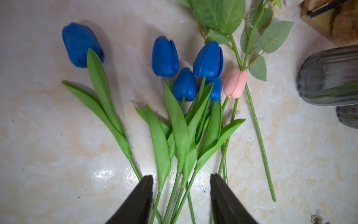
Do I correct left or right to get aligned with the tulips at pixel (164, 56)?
left
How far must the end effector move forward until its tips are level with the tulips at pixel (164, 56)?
Around 9.9 centimeters to go.
